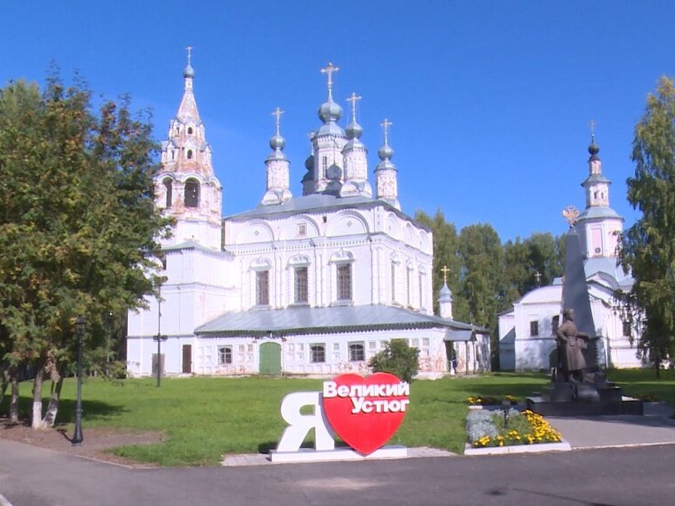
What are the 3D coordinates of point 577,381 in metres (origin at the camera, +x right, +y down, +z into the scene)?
(5.65, 3.02, 17.80)

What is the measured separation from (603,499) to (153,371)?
4092 centimetres

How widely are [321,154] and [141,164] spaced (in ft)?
125

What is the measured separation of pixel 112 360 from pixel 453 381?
2142cm

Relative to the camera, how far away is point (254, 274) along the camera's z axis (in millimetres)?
49720

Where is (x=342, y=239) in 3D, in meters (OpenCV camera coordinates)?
(0.33, -0.85, 47.20)

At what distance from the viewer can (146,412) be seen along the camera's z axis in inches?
818

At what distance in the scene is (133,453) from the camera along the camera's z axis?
12947mm

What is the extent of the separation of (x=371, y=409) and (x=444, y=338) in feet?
97.3

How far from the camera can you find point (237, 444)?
13.7 metres

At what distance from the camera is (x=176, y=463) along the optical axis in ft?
39.7

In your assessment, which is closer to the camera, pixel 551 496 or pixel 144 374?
pixel 551 496

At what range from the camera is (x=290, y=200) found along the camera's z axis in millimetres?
51778

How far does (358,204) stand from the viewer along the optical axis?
46.7 metres

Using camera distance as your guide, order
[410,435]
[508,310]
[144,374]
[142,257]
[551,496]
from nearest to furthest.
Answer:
[551,496]
[410,435]
[142,257]
[144,374]
[508,310]

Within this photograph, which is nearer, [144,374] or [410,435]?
[410,435]

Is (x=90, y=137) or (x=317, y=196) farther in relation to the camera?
(x=317, y=196)

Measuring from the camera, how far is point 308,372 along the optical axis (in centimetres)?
4273

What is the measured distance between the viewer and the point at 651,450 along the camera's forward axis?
12687mm

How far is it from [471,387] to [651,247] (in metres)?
9.45

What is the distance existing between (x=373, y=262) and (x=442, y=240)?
20256 millimetres

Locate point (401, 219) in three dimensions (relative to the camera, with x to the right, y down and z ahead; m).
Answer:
(4.18, -2.18, 50.08)

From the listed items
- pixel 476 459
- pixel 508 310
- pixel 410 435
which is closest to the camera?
pixel 476 459
